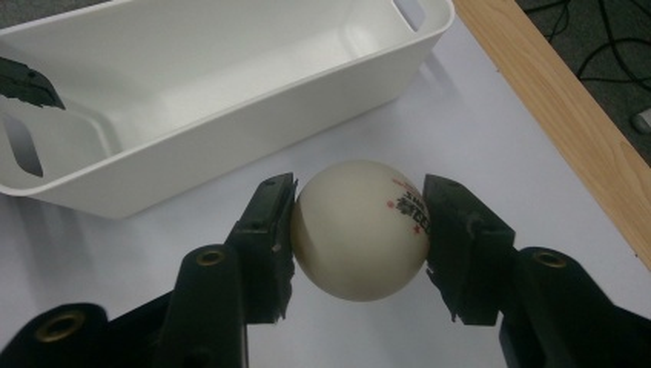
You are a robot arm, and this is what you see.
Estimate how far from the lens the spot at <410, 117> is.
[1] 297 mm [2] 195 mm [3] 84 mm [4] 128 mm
[1] 297 mm
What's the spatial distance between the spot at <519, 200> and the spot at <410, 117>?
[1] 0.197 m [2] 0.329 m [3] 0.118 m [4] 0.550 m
[3] 0.118 m
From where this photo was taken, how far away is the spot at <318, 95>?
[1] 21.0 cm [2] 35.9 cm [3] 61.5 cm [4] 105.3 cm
[1] 21.0 cm
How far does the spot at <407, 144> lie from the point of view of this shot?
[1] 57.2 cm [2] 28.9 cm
[2] 28.9 cm
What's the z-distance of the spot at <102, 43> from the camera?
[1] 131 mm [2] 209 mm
[2] 209 mm
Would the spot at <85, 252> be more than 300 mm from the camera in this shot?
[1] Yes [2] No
[2] No
